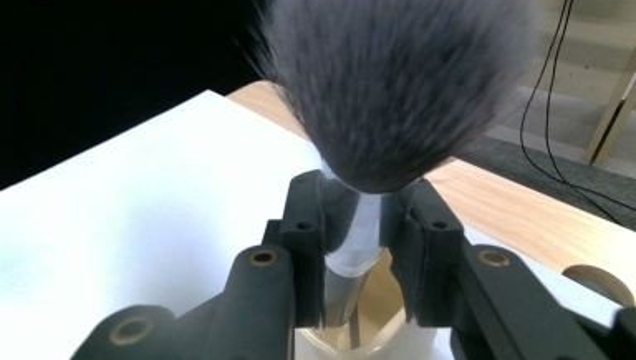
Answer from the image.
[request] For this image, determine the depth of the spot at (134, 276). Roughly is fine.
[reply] 32 centimetres
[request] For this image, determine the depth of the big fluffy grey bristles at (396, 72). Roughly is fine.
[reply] 6 centimetres
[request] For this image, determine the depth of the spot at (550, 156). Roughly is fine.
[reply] 138 centimetres
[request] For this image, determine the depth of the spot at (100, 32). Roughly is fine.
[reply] 88 centimetres
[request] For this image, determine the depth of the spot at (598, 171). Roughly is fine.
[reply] 129 centimetres
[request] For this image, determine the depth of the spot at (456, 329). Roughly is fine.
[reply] 7 centimetres
